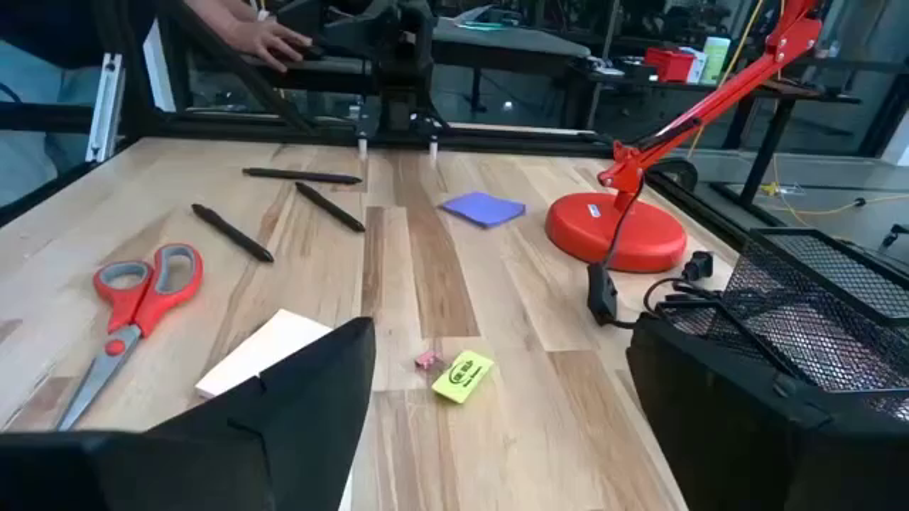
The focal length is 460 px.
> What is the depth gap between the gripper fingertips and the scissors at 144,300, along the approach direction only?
About 20cm.
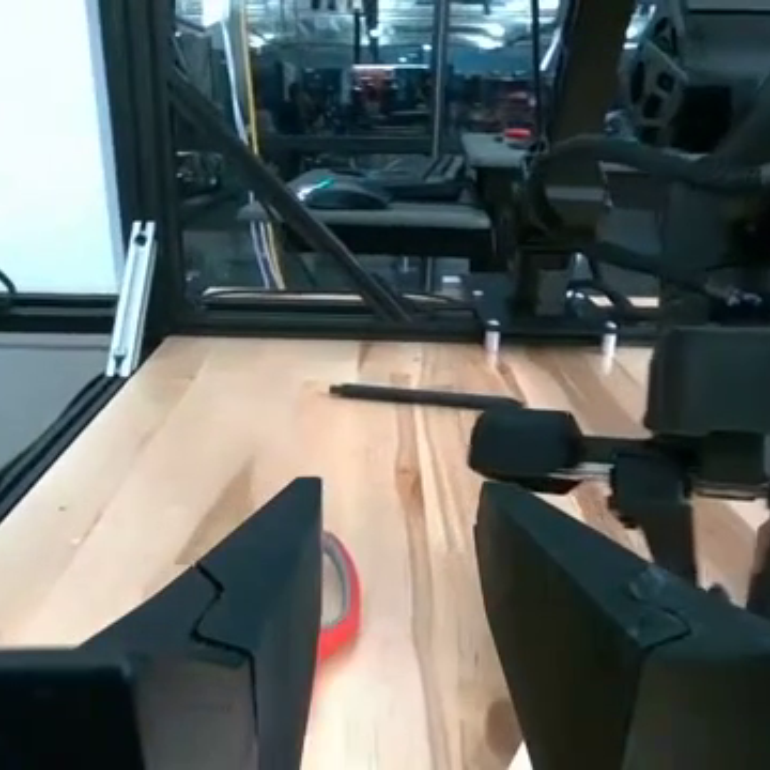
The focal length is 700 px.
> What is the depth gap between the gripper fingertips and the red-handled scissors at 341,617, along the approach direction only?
About 15cm.
